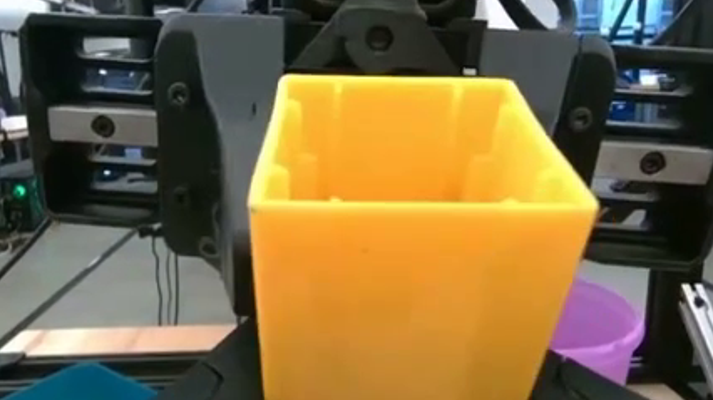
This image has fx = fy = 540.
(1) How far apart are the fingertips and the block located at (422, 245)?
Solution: 61 mm
